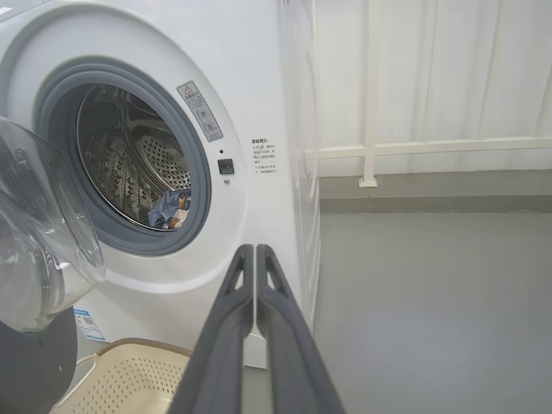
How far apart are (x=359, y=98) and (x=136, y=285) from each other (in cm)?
101.7

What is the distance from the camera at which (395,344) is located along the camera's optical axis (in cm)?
63.6

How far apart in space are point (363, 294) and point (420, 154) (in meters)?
0.72

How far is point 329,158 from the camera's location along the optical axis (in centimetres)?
119.4

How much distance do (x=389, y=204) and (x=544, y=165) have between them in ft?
2.06

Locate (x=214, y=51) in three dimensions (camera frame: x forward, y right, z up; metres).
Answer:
(0.322, -0.072, 0.182)

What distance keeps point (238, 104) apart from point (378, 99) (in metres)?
0.93

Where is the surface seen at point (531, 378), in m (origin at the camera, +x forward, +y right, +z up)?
(0.540, 0.469, -0.316)

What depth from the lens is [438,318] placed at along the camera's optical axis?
69.4 cm

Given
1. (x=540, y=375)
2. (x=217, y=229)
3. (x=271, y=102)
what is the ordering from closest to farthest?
(x=271, y=102), (x=217, y=229), (x=540, y=375)

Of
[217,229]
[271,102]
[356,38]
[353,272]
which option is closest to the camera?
[271,102]

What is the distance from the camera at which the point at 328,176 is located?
131.1cm

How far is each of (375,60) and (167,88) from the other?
0.88m

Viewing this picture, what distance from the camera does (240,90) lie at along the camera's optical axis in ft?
1.11

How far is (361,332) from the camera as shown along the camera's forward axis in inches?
26.56

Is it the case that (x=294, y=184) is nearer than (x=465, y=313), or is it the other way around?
(x=294, y=184)

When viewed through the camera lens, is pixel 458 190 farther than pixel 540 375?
Yes

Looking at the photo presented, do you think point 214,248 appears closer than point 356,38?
Yes

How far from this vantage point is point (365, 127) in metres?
1.13

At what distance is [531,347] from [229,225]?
26.00 inches

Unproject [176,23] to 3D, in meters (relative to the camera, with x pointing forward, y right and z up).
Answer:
(0.313, -0.115, 0.213)

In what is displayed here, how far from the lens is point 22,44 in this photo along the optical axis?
0.36m

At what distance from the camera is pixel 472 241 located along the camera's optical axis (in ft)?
3.10
